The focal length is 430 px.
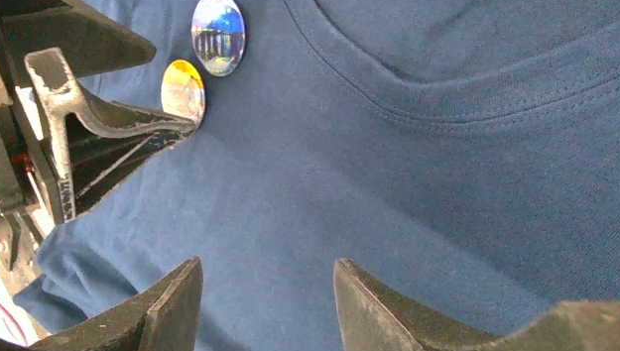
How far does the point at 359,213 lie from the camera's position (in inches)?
7.61

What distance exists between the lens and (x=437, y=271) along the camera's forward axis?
175 mm

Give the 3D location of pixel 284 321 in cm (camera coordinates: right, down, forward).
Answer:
(-1.4, 7.8, 23.2)

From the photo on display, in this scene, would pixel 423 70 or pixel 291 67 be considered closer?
pixel 423 70

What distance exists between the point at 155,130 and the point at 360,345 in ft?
0.474

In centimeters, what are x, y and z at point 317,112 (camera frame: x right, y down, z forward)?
(0.3, -2.9, 19.8)

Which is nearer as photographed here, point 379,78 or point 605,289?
point 605,289

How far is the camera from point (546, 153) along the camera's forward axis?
0.478 ft

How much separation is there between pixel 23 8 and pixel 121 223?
0.189 m

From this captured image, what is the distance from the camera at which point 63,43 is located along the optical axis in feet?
0.644

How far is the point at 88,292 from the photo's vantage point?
32.5 cm

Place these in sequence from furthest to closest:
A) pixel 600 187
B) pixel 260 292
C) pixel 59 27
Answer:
pixel 260 292 > pixel 59 27 > pixel 600 187

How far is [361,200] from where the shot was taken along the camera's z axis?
0.191 meters

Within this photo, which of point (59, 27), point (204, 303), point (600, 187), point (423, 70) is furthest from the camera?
point (204, 303)

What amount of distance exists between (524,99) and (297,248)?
4.82 inches

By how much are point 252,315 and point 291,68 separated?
5.52 inches

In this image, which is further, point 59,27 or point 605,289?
point 59,27

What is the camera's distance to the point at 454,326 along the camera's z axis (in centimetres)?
8.3

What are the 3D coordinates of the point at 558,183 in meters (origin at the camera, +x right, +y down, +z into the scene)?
(0.080, 0.003, 0.145)

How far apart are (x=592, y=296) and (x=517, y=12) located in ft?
0.311

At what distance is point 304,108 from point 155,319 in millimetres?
136

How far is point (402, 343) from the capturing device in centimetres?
7.1

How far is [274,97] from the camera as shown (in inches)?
8.36
